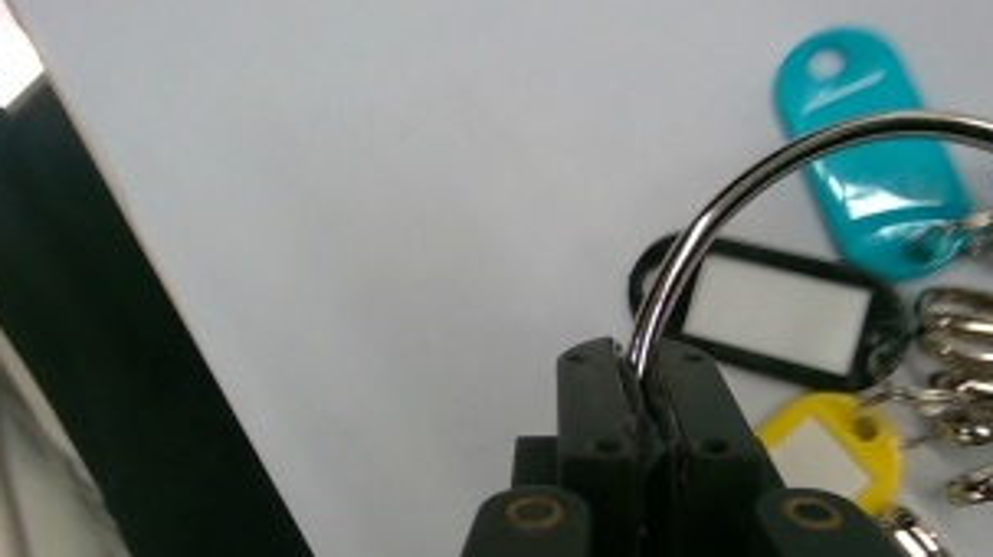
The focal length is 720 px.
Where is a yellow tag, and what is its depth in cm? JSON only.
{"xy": [827, 437], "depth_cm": 11.8}
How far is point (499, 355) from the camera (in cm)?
13.9
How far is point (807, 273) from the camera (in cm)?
12.2
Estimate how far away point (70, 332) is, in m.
0.264
